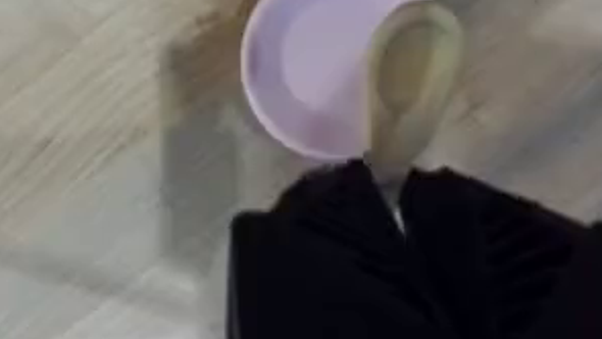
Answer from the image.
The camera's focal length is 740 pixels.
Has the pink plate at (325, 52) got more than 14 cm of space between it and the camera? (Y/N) Y
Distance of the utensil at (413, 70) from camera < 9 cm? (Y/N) N
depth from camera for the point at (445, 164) 32.1 cm
